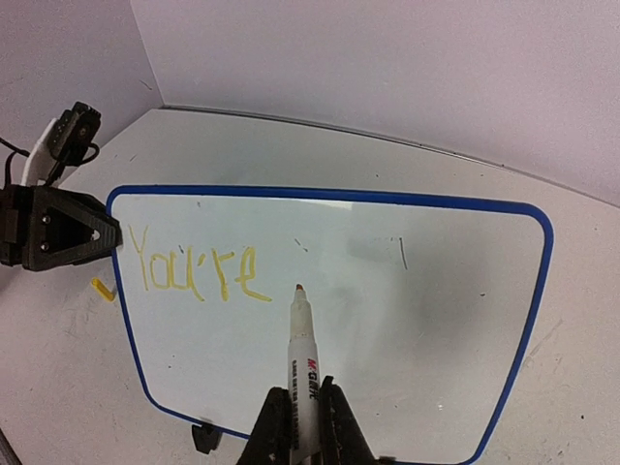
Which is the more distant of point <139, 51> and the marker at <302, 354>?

point <139, 51>

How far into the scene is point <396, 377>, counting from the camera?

~19.9 cm

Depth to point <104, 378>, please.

~31.7 cm

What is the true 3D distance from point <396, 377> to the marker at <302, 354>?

~12.7 cm

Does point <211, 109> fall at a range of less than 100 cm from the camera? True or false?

true

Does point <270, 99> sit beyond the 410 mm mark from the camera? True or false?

true

